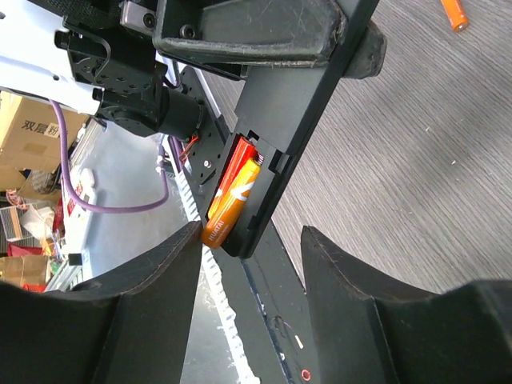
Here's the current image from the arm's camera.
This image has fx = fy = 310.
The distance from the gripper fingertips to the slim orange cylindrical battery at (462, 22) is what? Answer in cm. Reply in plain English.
It's 23.2 cm.
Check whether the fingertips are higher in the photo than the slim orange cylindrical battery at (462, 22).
No.
